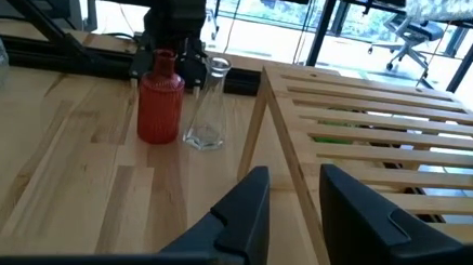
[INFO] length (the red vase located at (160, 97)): 0.129 metres
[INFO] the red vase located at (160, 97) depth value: 0.465 metres
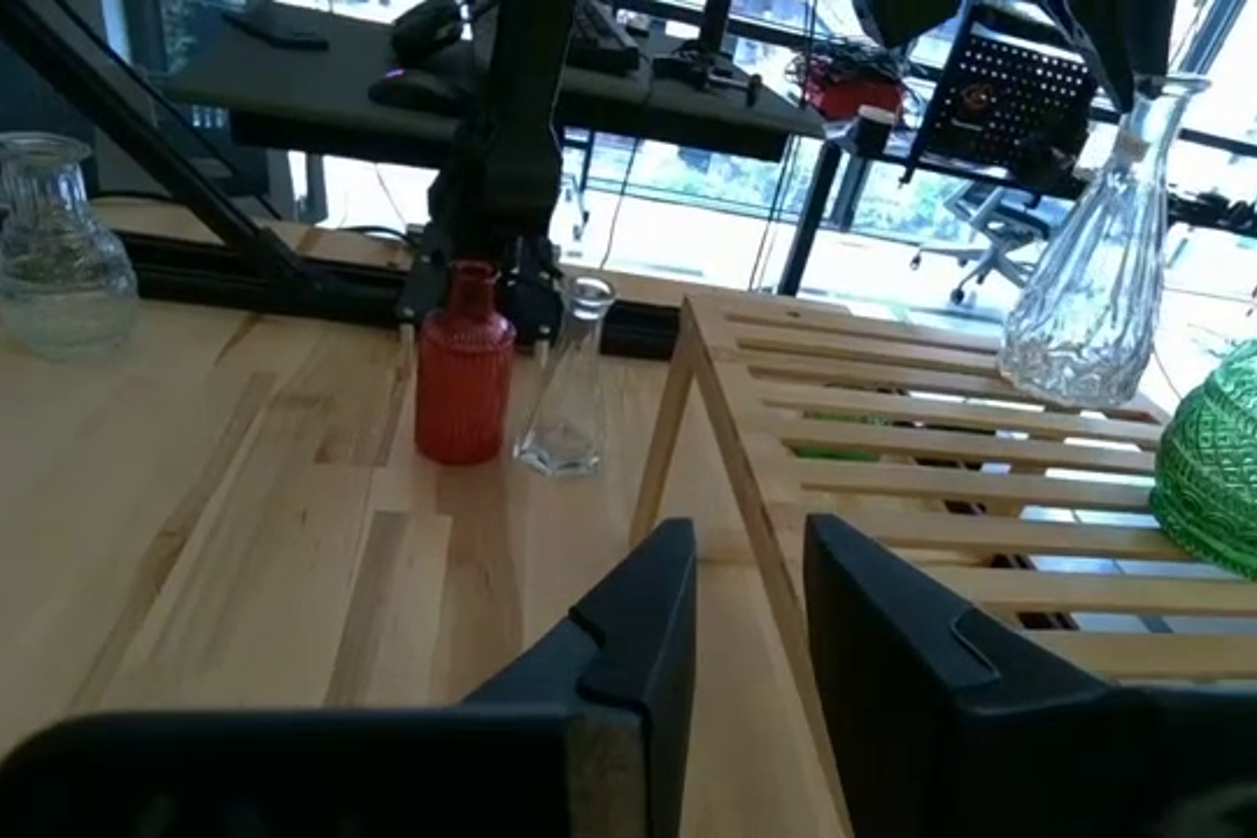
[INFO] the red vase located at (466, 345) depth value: 0.459 metres
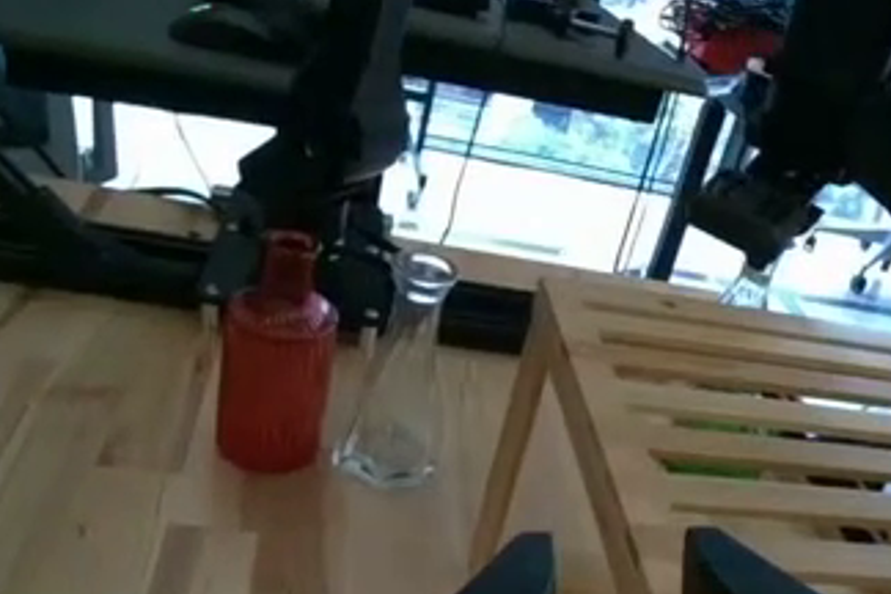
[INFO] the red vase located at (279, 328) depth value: 0.460 metres
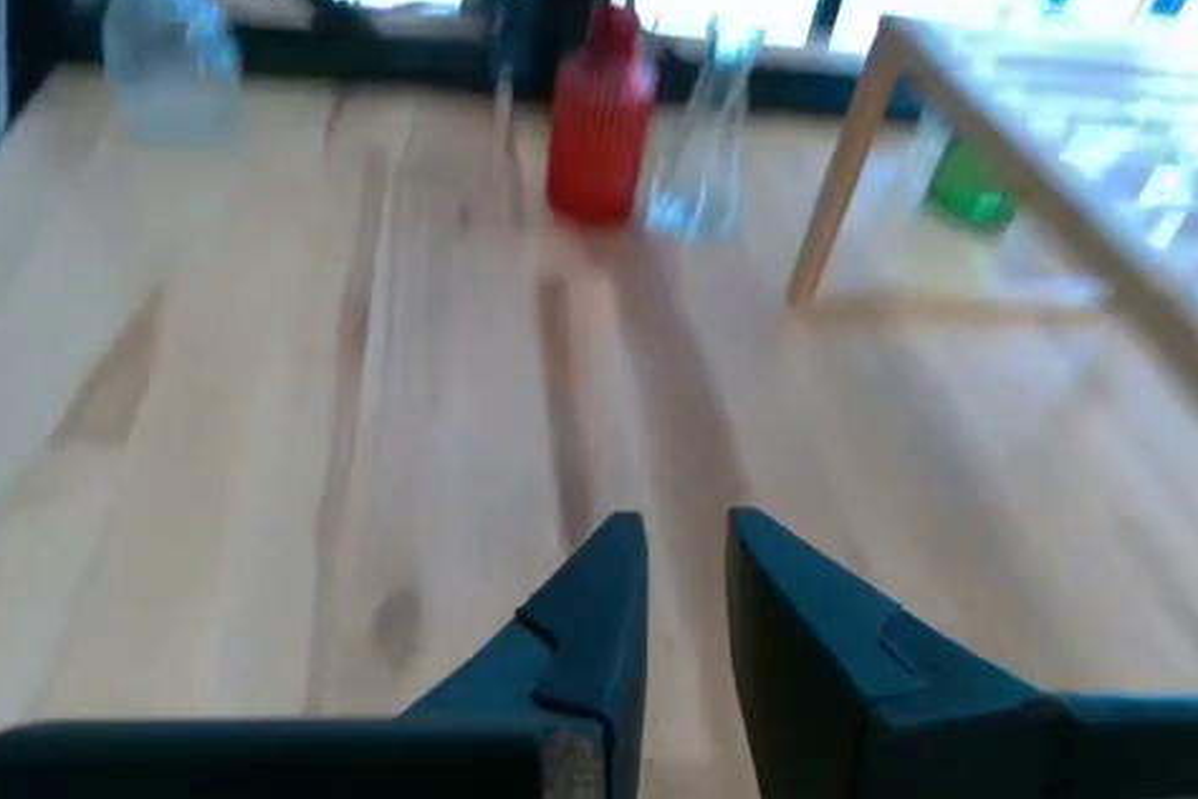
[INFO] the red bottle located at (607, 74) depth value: 0.462 metres
